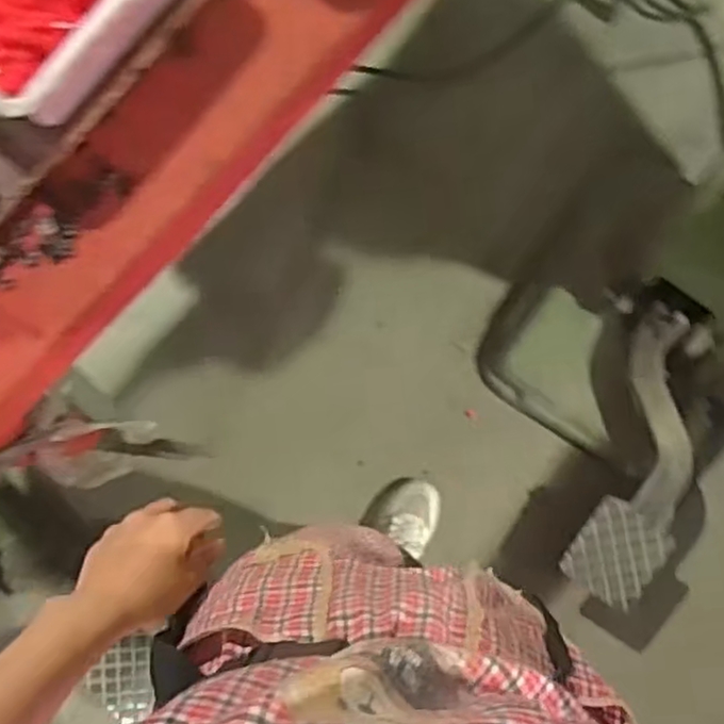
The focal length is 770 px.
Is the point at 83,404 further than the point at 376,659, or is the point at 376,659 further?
the point at 83,404

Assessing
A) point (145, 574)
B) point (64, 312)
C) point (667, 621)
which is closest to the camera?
point (145, 574)

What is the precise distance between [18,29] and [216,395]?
0.792 m

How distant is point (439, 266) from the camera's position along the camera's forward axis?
4.714 feet

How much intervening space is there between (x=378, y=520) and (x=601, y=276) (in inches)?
22.58

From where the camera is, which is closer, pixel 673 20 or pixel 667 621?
pixel 667 621

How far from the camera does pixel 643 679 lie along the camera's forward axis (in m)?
1.298

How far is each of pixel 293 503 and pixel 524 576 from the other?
1.481 ft

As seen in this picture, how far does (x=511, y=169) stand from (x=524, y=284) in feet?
0.828

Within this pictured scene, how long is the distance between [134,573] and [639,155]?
1274 mm

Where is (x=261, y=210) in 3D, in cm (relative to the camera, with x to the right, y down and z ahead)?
(-16.9, -25.0, 139.8)

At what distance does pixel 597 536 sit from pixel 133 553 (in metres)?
0.914

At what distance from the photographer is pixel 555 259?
135.7 cm

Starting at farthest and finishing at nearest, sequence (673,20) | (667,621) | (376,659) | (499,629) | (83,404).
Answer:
(673,20)
(667,621)
(83,404)
(499,629)
(376,659)

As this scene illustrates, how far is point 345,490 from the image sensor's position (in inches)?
55.40

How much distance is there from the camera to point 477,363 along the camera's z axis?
1.401m

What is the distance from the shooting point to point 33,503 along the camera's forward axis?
1348 millimetres

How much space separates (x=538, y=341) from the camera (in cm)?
136.0

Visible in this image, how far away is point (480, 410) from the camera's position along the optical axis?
1.393 m

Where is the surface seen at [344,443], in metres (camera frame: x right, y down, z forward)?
(-0.028, 0.159, 1.419)

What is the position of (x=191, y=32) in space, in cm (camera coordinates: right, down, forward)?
(-14.2, -27.2, 71.1)

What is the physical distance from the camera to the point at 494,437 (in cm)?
138.9

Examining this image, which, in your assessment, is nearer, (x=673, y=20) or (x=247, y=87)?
(x=247, y=87)
